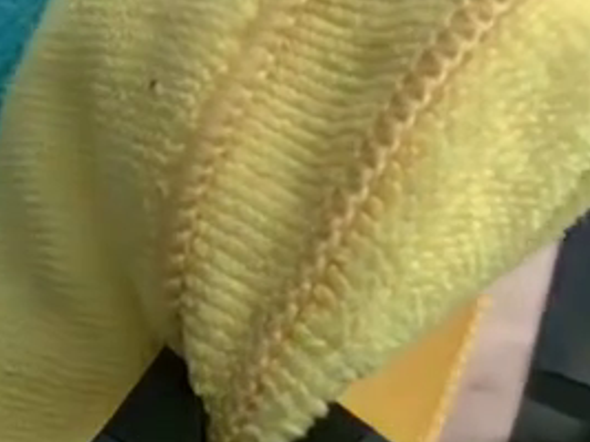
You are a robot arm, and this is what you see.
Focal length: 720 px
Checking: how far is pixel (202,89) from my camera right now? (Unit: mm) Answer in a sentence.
The distance between the lens and pixel (202,89) is 89 mm.
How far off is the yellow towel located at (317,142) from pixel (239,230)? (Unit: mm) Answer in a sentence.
The distance from pixel (239,230) to the yellow towel located at (317,142) is 14 mm.
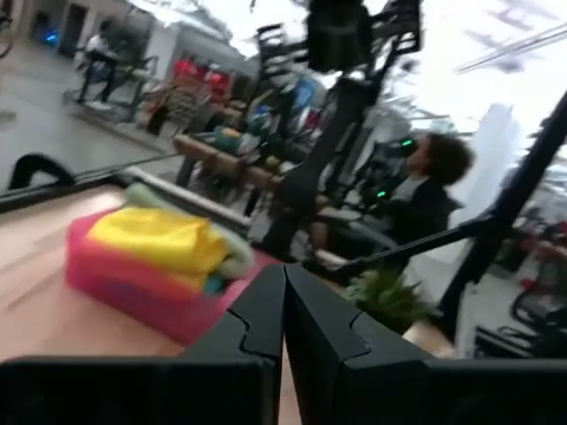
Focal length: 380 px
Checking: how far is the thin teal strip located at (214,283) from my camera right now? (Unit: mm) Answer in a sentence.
The distance between the lens and the thin teal strip located at (214,283) is 443 mm.
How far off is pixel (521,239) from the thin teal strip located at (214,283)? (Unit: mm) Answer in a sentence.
The distance from the thin teal strip located at (214,283) to pixel (521,239) is 4624 mm.
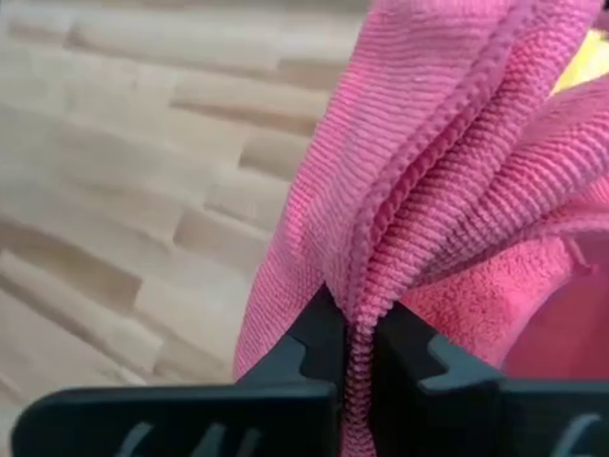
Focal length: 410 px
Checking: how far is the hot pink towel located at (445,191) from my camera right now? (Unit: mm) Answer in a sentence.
The distance between the lens and the hot pink towel located at (445,191) is 84 mm.
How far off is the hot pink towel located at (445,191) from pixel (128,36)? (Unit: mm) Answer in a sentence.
The distance from pixel (128,36) to the hot pink towel located at (445,191) is 526 mm.
